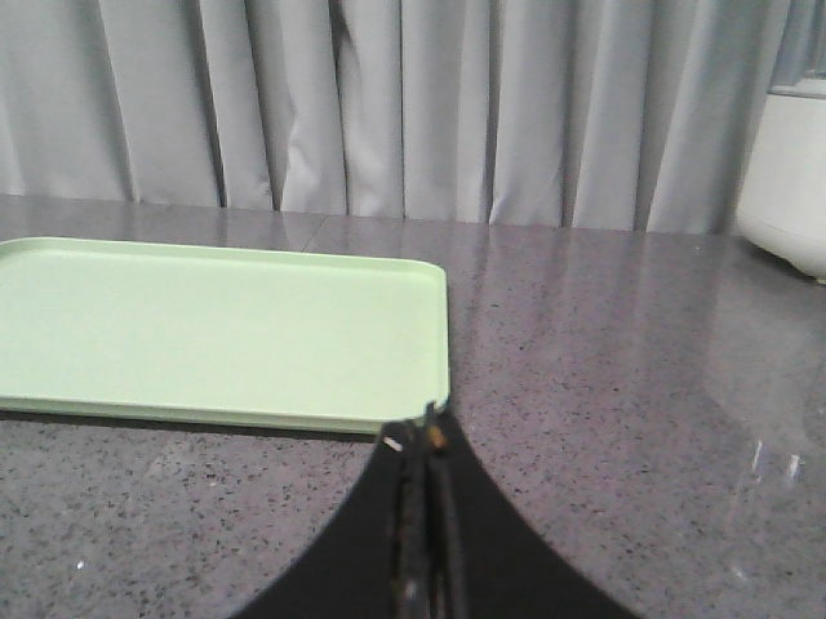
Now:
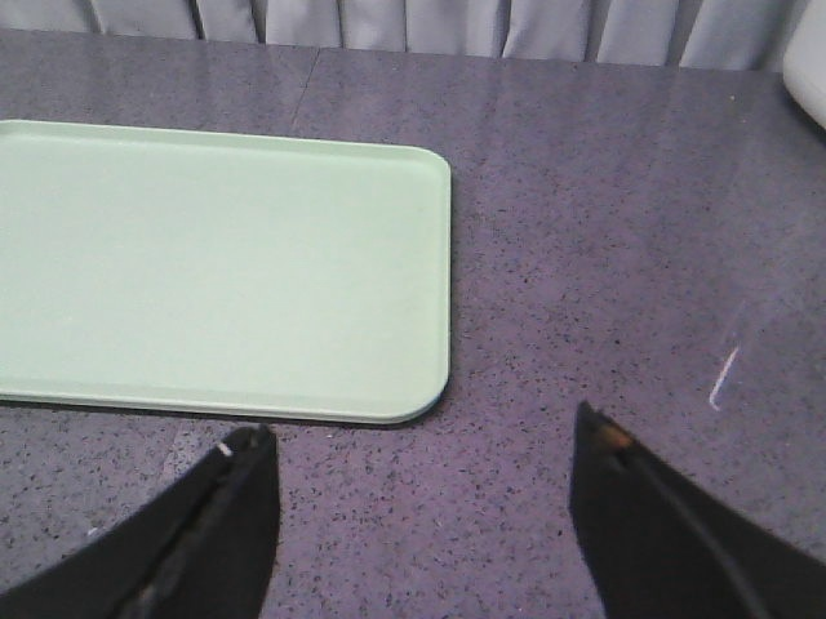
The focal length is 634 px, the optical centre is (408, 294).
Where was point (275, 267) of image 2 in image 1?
[279, 332]
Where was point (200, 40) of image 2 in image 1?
[222, 207]
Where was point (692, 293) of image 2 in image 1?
[684, 360]
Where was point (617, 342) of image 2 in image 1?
[616, 389]
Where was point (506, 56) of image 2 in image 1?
[493, 221]
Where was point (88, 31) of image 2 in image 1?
[123, 199]
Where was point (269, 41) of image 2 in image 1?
[283, 209]
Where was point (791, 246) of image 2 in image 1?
[773, 334]
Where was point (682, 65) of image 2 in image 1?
[649, 229]
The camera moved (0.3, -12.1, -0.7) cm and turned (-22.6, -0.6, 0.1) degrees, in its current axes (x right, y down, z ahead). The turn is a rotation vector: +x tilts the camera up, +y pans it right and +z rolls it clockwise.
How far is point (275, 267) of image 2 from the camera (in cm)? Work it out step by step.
In image 1: (279, 332)
Lens distortion: small
With the camera's turn undone = (279, 332) rotated by (22.6, 0.6, -0.1) degrees = (279, 74)
Disparity in y = 74 - 267 = -193 px
Pixels from centre = 74 - 294 = -220 px
Depth = (focal length * move down - pixels from centre * move ahead) / disparity = (634 * (-12.1) - (-220) * (-0.7)) / (-193) = (-7671.4 - 154) / (-193) = -7825.4 / (-193) = 40.5 cm
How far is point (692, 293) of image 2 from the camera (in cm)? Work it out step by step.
In image 1: (684, 360)
Lens distortion: small
With the camera's turn undone = (684, 360) rotated by (22.6, 0.6, -0.1) degrees = (703, 103)
Disparity in y = 103 - 293 = -190 px
Pixels from centre = 103 - 294 = -191 px
Depth = (focal length * move down - pixels from centre * move ahead) / disparity = (634 * (-12.1) - (-191) * (-0.7)) / (-190) = (-7671.4 - 133.7) / (-190) = -7805.1 / (-190) = 41.1 cm
